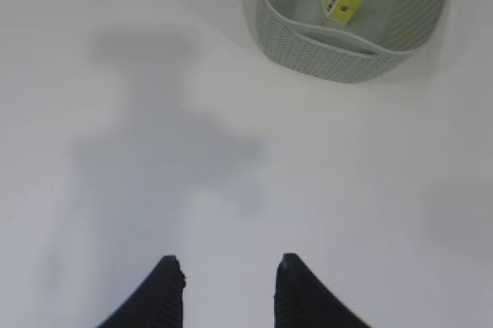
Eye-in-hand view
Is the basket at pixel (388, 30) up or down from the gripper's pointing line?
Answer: Up.
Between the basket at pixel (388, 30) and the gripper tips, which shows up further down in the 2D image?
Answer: The gripper tips.
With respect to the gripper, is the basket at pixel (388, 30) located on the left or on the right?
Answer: Right.
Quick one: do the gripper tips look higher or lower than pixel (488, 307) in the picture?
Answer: Higher.
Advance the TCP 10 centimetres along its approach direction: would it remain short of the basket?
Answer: Yes.
